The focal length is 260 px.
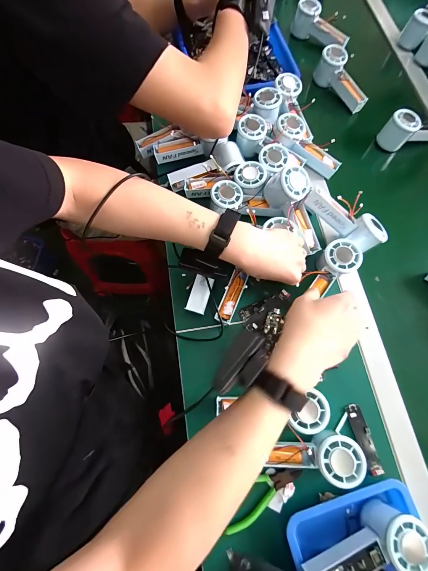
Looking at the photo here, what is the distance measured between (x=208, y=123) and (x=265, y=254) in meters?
0.225

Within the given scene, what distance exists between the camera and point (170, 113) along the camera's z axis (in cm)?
39.4

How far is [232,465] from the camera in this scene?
0.241m

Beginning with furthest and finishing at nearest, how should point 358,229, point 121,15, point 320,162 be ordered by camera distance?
point 320,162
point 358,229
point 121,15

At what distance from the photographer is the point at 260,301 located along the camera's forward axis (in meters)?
0.458

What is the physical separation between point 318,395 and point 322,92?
0.728m

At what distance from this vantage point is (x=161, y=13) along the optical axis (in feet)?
2.053

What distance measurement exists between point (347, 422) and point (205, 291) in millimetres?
292

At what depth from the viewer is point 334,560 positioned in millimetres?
312

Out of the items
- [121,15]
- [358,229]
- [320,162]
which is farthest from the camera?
[320,162]

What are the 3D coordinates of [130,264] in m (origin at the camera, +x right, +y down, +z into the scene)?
(-0.341, -0.086, 1.079)

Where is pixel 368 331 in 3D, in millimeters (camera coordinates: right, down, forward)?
(263, 79, 450)

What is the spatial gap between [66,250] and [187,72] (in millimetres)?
629

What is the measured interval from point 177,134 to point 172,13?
0.355 metres

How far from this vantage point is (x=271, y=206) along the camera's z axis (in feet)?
1.596

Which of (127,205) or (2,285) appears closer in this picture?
(2,285)

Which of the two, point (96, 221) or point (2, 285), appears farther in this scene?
point (96, 221)

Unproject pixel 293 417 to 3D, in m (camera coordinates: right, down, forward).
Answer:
(0.108, 0.178, 0.357)

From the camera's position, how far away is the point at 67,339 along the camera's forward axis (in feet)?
1.069

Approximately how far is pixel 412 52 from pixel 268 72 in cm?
40.6

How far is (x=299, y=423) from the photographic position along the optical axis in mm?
356

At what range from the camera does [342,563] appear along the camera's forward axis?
30.6 centimetres
